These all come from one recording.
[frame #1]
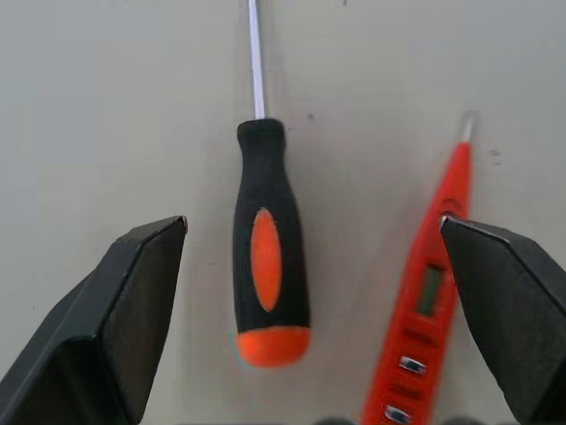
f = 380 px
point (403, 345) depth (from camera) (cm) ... 12
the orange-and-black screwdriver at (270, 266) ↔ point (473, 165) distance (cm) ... 9
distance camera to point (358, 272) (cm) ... 14
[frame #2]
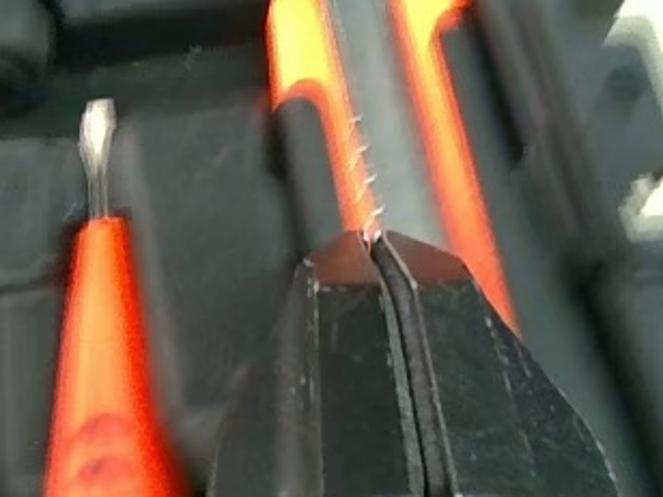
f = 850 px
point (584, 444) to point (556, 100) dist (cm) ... 5
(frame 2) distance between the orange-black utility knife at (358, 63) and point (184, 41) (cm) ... 3
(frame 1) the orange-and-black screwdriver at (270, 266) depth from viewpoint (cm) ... 12
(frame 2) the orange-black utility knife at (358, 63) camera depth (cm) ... 12
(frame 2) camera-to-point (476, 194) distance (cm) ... 11
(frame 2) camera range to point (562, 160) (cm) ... 11
